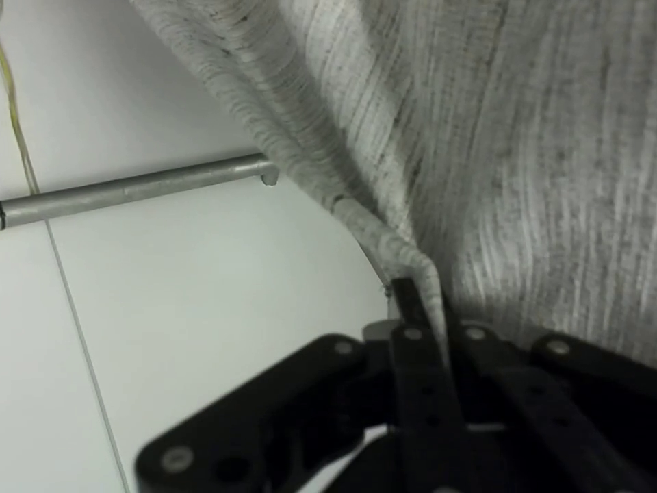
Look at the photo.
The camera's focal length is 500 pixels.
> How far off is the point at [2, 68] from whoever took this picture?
102.2 cm
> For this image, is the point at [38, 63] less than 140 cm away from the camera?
yes
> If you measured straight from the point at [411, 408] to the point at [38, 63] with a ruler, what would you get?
123.1 cm
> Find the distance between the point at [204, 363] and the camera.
81.6 cm
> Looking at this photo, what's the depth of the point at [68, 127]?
99.9 cm
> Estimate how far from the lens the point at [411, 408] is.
9.3 cm
